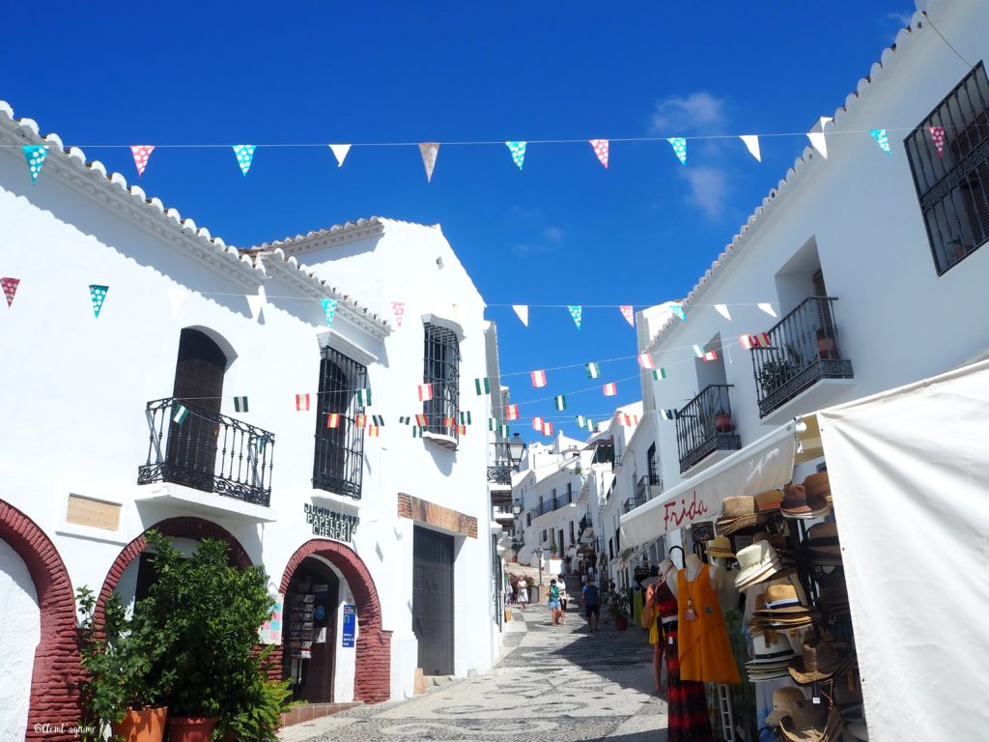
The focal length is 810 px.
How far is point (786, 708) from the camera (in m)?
4.699
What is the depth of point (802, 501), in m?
4.902
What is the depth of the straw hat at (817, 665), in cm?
464.1
